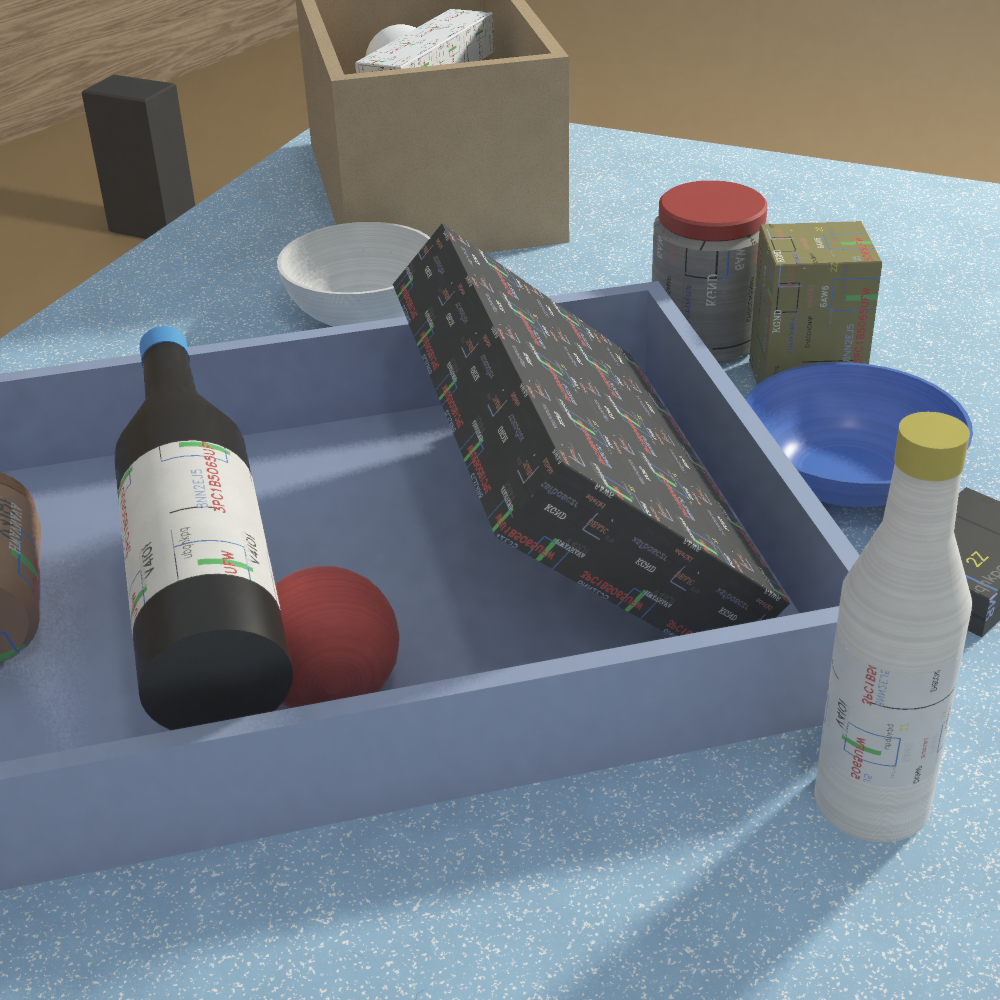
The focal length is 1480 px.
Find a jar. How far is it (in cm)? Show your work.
Position in the image: (711, 259)
Edge pixels: (652, 260), (755, 277)
Size in pixels = √((755 − 652)² + (277 − 260)²) = 104 px
Physical size ≈ 7.8 cm
Depth = focal length × physical size ÷ size in pixels = 1480 × 7.8 ÷ 104 = 111.0 cm
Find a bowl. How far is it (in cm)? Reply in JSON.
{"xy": [349, 269], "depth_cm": 126.5}
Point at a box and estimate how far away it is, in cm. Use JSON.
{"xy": [577, 448], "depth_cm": 79.0}
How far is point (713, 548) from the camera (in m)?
0.823
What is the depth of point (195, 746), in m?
0.724
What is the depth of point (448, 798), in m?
0.787
